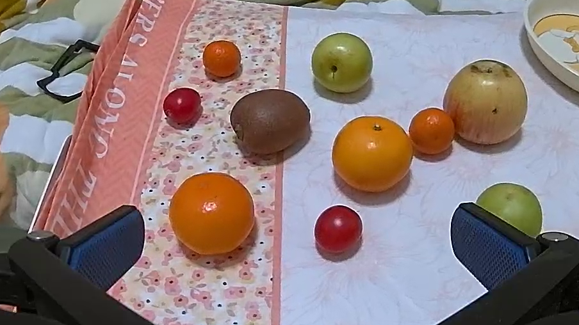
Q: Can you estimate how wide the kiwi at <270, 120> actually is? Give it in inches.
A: 2.4 inches.
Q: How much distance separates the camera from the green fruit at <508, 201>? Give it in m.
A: 0.290 metres.
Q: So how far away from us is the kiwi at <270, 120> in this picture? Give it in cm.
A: 36.6 centimetres.
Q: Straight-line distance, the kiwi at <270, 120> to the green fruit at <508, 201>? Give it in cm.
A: 18.5 centimetres.
